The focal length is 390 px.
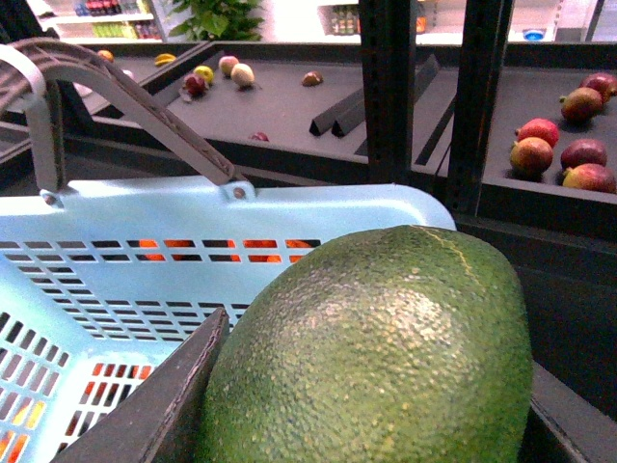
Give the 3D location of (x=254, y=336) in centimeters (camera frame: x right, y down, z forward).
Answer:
(-1.0, 1.8, 6.9)

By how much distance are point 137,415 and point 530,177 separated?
2.861 feet

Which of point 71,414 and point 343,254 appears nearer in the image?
point 343,254

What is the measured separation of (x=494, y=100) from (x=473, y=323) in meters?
0.594

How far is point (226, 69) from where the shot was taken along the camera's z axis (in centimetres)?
148.9

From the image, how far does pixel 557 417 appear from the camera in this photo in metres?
0.064

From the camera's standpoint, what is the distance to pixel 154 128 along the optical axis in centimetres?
20.0

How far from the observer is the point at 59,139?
225 mm

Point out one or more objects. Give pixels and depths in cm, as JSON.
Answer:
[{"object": "green avocado", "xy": [377, 352], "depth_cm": 5.9}]

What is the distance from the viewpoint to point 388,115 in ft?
2.043

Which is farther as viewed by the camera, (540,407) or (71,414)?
(71,414)

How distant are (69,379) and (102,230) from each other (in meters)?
0.213

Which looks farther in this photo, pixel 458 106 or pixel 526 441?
pixel 458 106

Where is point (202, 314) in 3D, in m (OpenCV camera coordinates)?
(-0.090, 0.067, 0.326)

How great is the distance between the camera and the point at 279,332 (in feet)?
0.215

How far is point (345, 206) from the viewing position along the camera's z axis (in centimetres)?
22.6

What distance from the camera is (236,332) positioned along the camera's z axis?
0.248ft

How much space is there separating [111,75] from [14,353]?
28.7 cm
